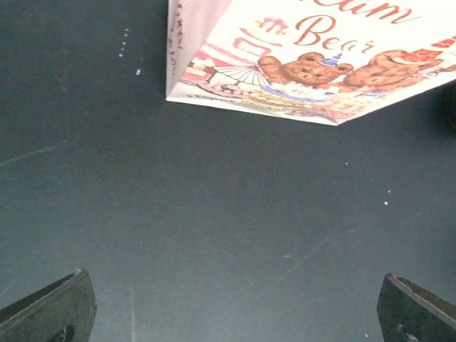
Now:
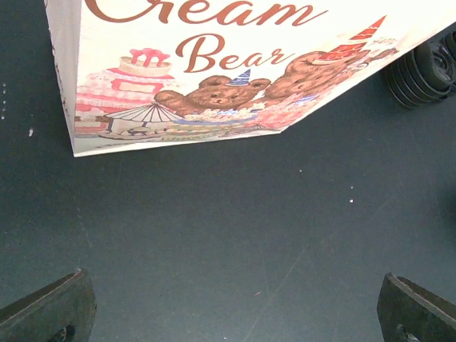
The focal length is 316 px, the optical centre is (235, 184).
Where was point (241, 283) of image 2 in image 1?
[274, 243]
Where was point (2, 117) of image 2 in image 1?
[120, 55]
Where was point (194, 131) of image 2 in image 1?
[271, 101]
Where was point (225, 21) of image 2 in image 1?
[343, 8]
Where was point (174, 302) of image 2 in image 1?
[218, 241]
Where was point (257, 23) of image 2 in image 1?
[366, 15]
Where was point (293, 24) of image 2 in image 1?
[392, 22]
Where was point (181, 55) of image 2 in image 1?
[298, 28]
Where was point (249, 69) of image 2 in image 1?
[342, 53]
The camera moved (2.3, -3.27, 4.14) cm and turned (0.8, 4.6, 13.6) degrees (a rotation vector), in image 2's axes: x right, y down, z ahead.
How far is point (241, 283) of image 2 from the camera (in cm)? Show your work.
Same point in image 1: (274, 243)
Lens distortion: small
Without the rotation = (274, 243) rotated by (-0.8, -4.6, -13.6) degrees = (262, 239)
Parallax in y = 239 - 283 = -44 px
Pixels from centre = 239 - 184 = 55 px
Depth = (focal length * move down - pixels from centre * move ahead) / parallax = (316 * (-3.27) - 55 * 4.14) / (-44) = (-1033.32 - 227.7) / (-44) = -1261.02 / (-44) = 28.7 cm
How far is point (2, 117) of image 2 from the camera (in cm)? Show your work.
Same point in image 1: (120, 55)
Lens distortion: small
Without the rotation = (120, 55) rotated by (-0.8, -4.6, -13.6) degrees = (63, 90)
Parallax in x = 63 - 2 = 61 px
Pixels from centre = 63 - 235 = -172 px
Depth = (focal length * move right - pixels from centre * move ahead) / parallax = (316 * 2.3 - (-172) * 4.14) / 61 = (726.8 - (-712.08)) / 61 = 1438.88 / 61 = 23.6 cm
